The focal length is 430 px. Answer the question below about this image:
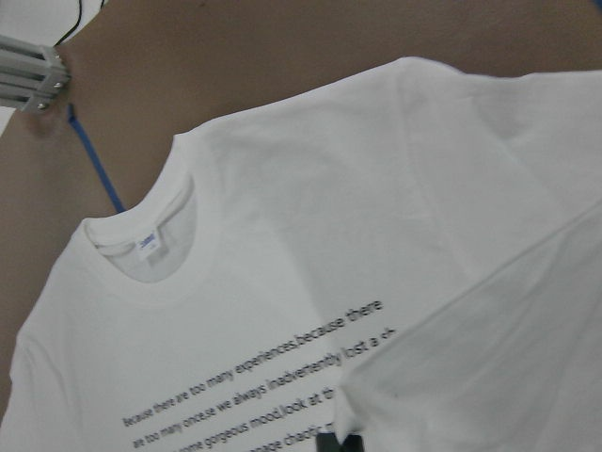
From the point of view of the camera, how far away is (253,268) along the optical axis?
35.8 centimetres

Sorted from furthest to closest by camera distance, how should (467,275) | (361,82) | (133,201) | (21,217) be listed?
(21,217) → (133,201) → (361,82) → (467,275)

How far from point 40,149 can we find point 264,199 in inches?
11.12

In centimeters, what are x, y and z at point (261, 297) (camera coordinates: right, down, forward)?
(-3.4, 5.9, 35.7)

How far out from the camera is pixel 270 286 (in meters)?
0.351

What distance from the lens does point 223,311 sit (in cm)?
37.5

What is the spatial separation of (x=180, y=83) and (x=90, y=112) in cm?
11.4

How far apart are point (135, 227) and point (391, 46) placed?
0.907 ft

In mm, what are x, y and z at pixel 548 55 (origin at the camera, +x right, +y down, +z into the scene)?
(146, -101, 257)

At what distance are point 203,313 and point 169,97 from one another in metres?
0.193

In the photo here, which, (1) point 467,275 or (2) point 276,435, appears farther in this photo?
(2) point 276,435

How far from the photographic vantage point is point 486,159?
0.276 m

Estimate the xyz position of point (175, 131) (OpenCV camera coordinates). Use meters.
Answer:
(-0.112, -0.082, 0.384)

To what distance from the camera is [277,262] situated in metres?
0.346

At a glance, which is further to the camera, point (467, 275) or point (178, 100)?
point (178, 100)

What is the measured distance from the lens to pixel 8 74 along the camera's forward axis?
0.387 m

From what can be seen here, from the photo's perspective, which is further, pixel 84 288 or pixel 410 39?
pixel 84 288

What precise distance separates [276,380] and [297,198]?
151 mm

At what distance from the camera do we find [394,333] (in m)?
0.304

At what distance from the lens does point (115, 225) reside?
42.4 centimetres

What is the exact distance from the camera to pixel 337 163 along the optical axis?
0.318 m

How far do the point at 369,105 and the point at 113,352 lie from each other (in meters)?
0.347

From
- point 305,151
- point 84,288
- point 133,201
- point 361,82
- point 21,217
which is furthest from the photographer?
point 21,217
